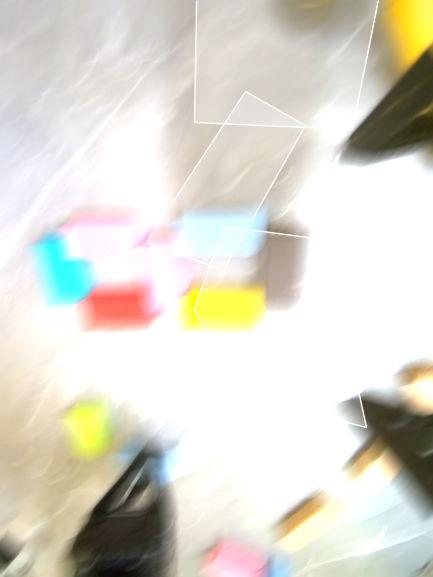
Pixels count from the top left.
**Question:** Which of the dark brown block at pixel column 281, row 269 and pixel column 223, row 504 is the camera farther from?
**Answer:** Pixel column 223, row 504.

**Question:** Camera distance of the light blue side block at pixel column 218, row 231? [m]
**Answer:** 0.184 m.

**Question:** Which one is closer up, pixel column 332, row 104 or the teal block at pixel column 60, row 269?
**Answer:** Pixel column 332, row 104.

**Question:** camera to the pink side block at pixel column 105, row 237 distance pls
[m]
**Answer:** 0.200 m.

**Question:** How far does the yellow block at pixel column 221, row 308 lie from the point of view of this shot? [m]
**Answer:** 0.204 m.

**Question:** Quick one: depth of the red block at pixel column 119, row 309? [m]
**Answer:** 0.220 m.

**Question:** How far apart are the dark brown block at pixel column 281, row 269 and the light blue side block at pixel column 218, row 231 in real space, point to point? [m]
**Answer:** 0.053 m.

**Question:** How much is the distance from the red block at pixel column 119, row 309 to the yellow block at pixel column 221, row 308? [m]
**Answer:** 0.086 m.

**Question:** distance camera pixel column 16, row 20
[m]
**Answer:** 0.172 m.

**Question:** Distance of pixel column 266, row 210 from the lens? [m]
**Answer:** 0.188 m.

